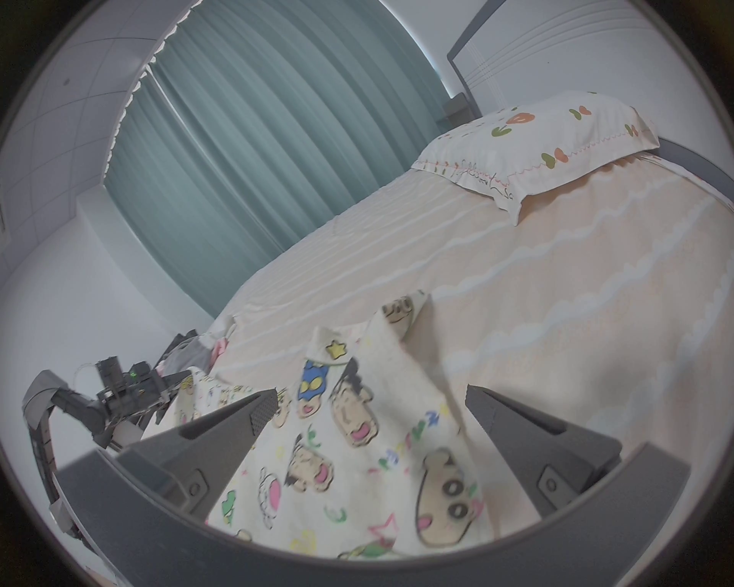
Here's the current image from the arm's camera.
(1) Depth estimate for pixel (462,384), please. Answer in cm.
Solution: ~11.8 cm.
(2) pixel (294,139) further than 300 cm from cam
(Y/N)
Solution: N.
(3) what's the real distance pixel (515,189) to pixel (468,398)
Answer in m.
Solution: ~0.233 m.
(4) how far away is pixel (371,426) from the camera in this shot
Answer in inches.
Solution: ~4.5 in.
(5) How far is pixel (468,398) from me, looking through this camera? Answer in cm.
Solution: ~8.6 cm.
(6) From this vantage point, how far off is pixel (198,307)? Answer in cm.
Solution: ~210.6 cm.
